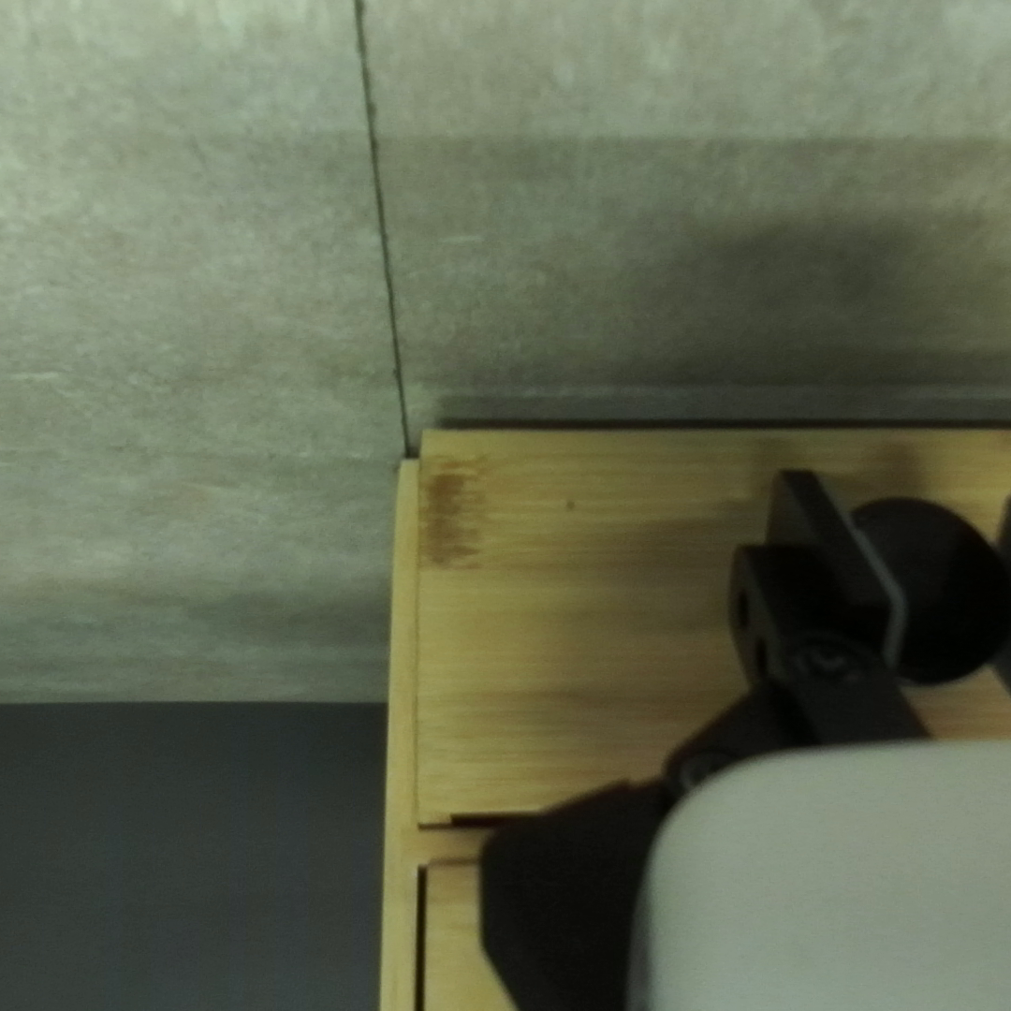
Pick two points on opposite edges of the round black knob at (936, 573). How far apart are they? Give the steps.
Physical size ≈ 2.9 cm
Endpoints: (915, 499), (966, 674)
Size in the image = sqrt((966 - 915)^2 + (674 - 499)^2) = 182 px
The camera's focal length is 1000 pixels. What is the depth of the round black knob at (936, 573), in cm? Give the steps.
Distance = focal length * physical size / size in the image = 1000 * 2.9 / 182 = 15.9 cm
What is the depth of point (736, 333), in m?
0.177
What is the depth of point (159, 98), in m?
0.123
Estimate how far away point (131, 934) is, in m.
0.493
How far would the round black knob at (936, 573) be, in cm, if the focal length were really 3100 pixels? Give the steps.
Distance = focal length * physical size / size in the image = 3100 * 2.9 / 182 = 49.4 cm
